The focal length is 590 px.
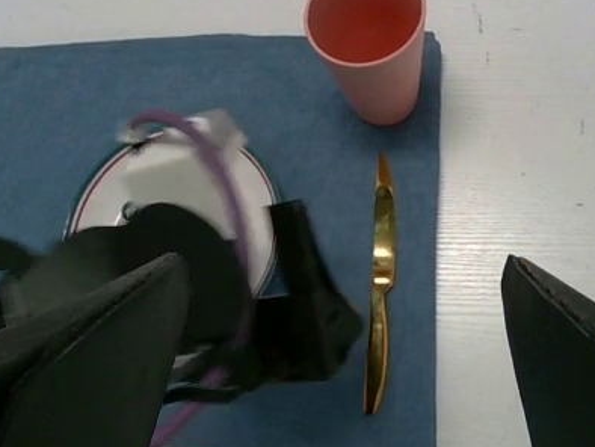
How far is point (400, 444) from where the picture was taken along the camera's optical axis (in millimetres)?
448

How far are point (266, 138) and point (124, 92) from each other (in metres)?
0.159

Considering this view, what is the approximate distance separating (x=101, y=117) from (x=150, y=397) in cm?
51.1

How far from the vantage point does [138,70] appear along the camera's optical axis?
60.0 centimetres

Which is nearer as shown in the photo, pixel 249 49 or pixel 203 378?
pixel 203 378

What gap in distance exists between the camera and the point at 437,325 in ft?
1.519

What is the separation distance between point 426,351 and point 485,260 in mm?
87

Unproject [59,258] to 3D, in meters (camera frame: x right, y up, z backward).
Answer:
(-0.077, -0.011, -0.203)

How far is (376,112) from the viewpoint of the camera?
488 mm

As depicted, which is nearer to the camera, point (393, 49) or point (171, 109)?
point (393, 49)

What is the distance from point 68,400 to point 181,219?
142 millimetres

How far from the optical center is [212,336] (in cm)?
21.6

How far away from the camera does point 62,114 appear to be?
60.9 centimetres

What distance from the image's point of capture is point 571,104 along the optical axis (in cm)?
47.9

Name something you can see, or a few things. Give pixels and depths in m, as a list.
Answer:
- cup (366,38): 0.481 m

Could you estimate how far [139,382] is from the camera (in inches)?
4.85

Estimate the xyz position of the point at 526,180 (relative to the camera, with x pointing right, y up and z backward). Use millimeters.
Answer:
(191, 36, -473)
